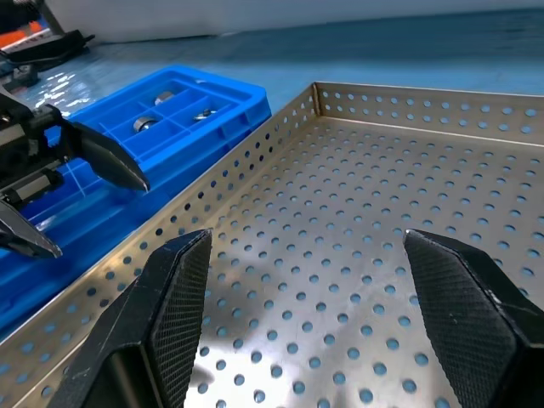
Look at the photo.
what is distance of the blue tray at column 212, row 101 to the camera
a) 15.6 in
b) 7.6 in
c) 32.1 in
a
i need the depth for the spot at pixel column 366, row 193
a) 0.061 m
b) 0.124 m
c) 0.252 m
c
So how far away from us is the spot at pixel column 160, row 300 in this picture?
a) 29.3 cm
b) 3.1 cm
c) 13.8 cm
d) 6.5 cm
d
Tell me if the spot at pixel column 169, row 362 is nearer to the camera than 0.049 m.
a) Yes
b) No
b
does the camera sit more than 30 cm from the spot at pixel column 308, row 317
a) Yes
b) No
b
